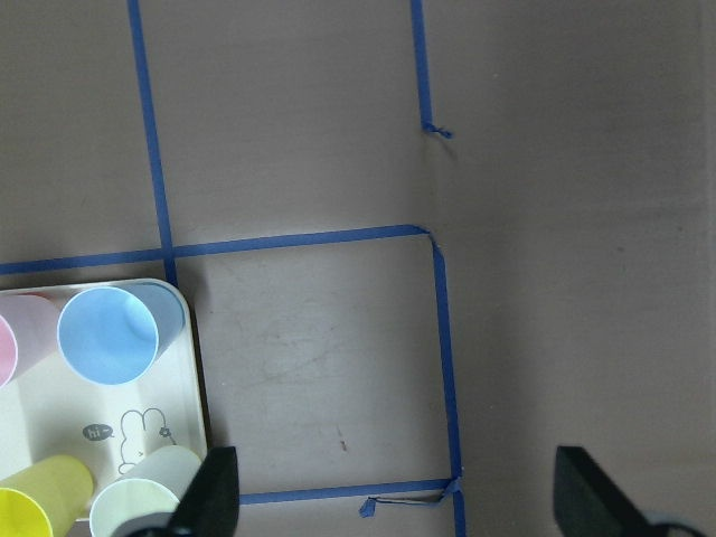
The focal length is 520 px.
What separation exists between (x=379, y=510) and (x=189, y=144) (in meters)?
0.377

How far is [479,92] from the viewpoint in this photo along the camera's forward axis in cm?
44.4

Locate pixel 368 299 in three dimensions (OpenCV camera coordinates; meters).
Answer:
(0.007, 0.026, 0.466)

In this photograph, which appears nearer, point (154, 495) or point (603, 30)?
point (603, 30)

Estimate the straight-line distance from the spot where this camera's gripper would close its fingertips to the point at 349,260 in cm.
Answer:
31.0

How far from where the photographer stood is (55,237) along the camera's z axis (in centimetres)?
46.6

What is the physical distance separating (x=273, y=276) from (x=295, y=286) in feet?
0.072

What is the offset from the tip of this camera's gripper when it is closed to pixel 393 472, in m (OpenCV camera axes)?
(0.018, 0.131, 0.324)

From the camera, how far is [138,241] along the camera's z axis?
1.527 ft

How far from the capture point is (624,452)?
0.477m

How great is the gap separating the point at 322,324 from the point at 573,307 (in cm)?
22.5

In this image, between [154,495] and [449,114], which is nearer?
[449,114]

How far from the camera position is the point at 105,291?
16.66 inches

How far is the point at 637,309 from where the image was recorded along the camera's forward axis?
462 mm

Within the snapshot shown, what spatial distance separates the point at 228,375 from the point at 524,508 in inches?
11.90

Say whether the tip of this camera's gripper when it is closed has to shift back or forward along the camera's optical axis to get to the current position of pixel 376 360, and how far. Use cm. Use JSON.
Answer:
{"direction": "forward", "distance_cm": 31.2}

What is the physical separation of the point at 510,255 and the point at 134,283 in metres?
0.334

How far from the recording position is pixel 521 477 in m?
0.482

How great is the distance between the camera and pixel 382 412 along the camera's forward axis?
1.567 ft

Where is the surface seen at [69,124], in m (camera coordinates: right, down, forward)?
(-0.255, -0.128, 0.454)

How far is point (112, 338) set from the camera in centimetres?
44.6

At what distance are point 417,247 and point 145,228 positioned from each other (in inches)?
9.57

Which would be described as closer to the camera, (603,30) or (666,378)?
(603,30)

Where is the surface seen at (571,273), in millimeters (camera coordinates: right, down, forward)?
(186, 3, 460)

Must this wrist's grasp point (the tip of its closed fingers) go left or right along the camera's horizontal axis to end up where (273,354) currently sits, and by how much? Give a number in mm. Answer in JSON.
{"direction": "left", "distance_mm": 92}
